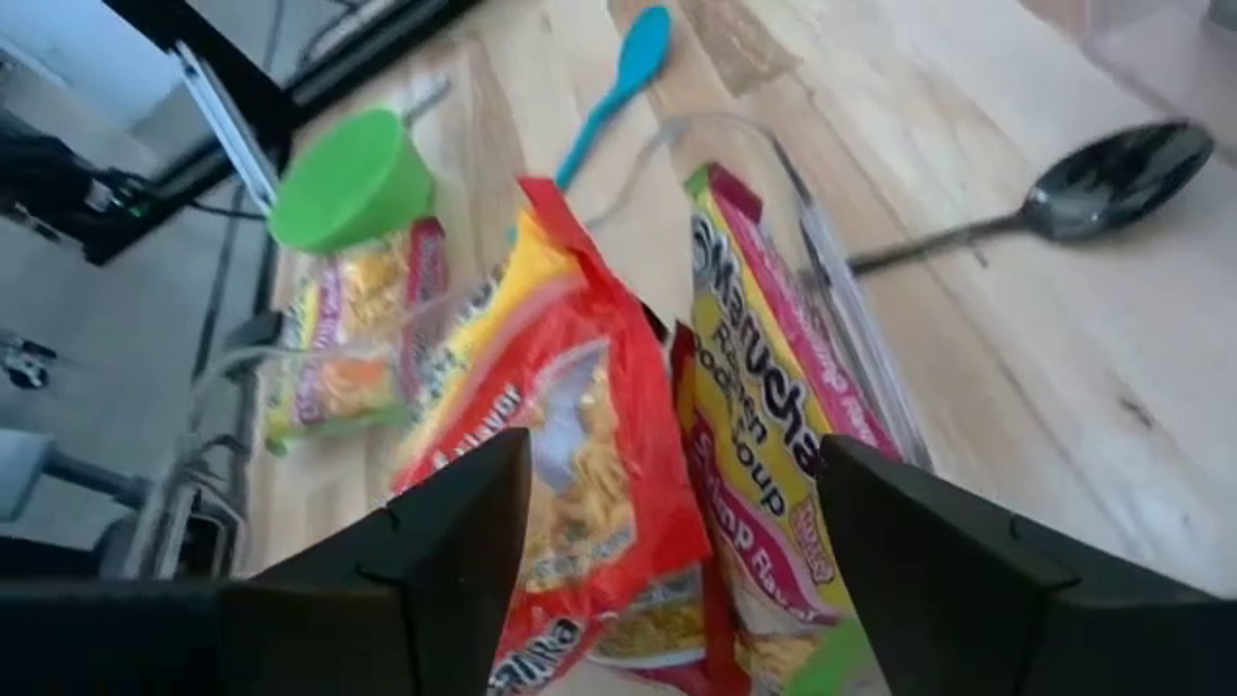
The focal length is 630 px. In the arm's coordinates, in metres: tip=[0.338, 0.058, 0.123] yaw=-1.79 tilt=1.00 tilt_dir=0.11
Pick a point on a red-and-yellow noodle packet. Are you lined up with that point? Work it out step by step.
Red-and-yellow noodle packet: pixel (578, 445)
Going straight down, the gripper lands at: (774, 543)
Error right in the image ≈ -0.028 m
Error up in the image ≈ 0.012 m
Image right, in the arm's axes = (cos(yaw), sin(yaw)) = (cos(-1.79), sin(-1.79)) = (-0.217, -0.976)
Image up, in the arm's axes = (-sin(yaw), cos(yaw)) = (0.976, -0.217)
Move = error right · image right + error up · image up = -0.028 · (-0.217, -0.976) + 0.012 · (0.976, -0.217) = (0.018, 0.025) m
Goal = tip + move = (0.338, 0.058) + (0.018, 0.025) = (0.356, 0.083) m
Distance to move = √(0.018² + 0.025²) = 0.031 m
Lined up (within 0.02 m)? 0.031 ≥ 0.02, so no
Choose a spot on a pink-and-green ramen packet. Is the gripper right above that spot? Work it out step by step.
Pink-and-green ramen packet: pixel (762, 464)
Going straight down, the gripper lands at: (774, 543)
Error right in the image ≈ 0.000 m
Error up in the image ≈ 0.019 m
Image right, in the arm's axes = (cos(yaw), sin(yaw)) = (cos(-1.79), sin(-1.79)) = (-0.217, -0.976)
Image up, in the arm's axes = (-sin(yaw), cos(yaw)) = (0.976, -0.217)
Move = error right · image right + error up · image up = 0.000 · (-0.217, -0.976) + 0.019 · (0.976, -0.217) = (0.019, -0.004) m
Goal = tip + move = (0.338, 0.058) + (0.019, -0.004) = (0.357, 0.054) m
Distance to move = √(0.019² + (-0.004)²) = 0.019 m
Lined up (within 0.02 m)? 0.019 < 0.02, so yes
